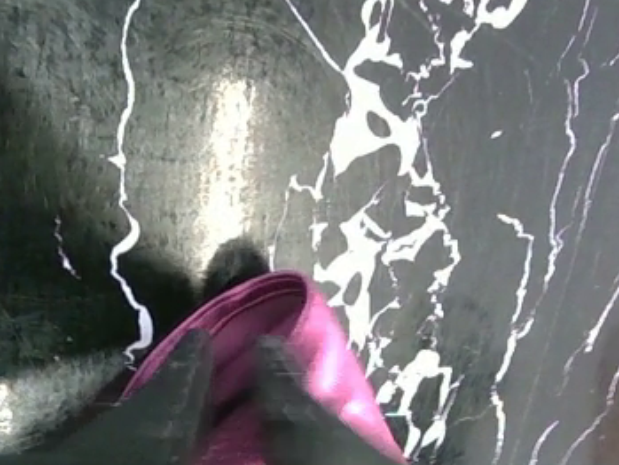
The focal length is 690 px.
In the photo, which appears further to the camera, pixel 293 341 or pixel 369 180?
pixel 369 180

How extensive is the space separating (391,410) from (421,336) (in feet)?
0.08

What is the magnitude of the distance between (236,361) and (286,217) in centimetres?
3.5

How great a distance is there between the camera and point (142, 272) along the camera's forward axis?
143 millimetres

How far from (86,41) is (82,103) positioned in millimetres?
11

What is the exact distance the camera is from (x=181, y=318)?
15.3 cm

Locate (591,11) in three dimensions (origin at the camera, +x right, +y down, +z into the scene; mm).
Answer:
(77, -60, 199)

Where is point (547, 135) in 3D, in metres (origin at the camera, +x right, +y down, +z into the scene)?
(0.068, -0.028, 0.207)

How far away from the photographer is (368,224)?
17.7 cm

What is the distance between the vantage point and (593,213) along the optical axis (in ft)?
0.78

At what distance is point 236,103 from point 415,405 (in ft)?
0.39

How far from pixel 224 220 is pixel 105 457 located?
79mm

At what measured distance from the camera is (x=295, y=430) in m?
0.09

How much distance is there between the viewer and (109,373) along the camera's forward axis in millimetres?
146

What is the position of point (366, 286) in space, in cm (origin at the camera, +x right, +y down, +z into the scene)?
(1.5, 1.4, 18.5)

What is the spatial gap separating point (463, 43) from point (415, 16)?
0.060ft

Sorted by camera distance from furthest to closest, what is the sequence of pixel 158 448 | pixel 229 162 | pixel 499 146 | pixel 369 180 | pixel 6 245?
pixel 499 146 → pixel 369 180 → pixel 229 162 → pixel 6 245 → pixel 158 448

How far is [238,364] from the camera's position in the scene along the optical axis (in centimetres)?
15.5

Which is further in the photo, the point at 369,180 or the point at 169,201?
the point at 369,180

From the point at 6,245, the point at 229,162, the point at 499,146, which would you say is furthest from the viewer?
the point at 499,146

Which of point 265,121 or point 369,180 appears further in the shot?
point 369,180

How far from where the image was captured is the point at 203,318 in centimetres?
15.2

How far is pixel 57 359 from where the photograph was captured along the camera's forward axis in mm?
138
